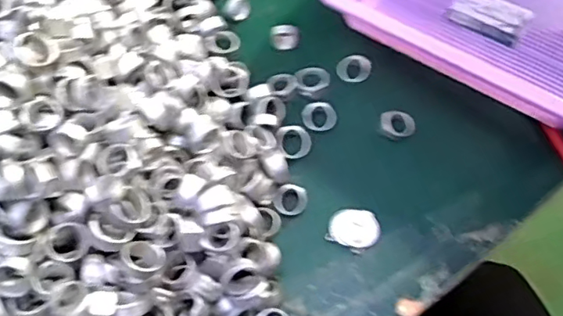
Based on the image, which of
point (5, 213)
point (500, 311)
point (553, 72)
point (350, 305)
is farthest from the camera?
point (500, 311)

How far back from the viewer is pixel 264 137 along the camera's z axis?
0.462m

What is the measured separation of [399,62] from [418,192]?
12.2cm

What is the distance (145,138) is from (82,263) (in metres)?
0.094

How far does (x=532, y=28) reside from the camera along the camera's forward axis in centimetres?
48.1

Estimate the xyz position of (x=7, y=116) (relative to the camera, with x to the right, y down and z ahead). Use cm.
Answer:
(-18.1, -2.8, 36.3)

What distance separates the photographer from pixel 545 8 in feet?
1.608

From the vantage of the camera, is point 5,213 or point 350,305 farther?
point 350,305

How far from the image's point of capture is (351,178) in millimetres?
453

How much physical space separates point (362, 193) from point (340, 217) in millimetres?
27

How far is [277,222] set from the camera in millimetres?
438

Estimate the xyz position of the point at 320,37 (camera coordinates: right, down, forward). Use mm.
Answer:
(37, -114, 521)

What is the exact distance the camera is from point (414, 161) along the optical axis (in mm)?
465

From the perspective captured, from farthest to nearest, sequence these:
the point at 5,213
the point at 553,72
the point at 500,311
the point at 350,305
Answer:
the point at 500,311
the point at 553,72
the point at 350,305
the point at 5,213

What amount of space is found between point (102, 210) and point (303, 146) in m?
0.177

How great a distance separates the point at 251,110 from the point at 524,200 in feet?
0.776

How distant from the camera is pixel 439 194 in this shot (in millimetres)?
454

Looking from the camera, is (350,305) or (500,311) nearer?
(350,305)

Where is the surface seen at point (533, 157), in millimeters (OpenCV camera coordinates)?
(211, 0, 460)

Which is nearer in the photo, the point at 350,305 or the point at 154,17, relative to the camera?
the point at 350,305

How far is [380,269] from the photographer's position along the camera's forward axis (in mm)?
427

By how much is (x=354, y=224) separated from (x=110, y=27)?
0.256 meters

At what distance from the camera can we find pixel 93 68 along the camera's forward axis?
1.366 ft
